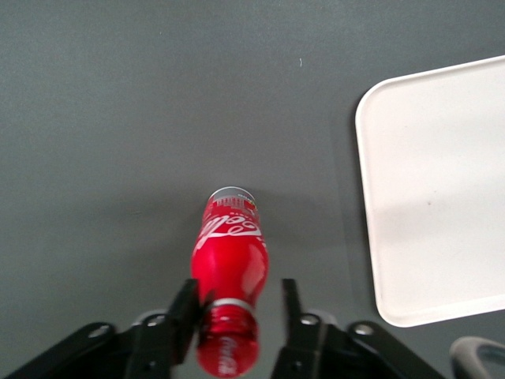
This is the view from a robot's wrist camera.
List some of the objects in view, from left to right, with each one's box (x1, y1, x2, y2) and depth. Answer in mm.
red coca-cola bottle: [191, 187, 268, 377], 157 mm
white plastic tray: [356, 56, 505, 327], 294 mm

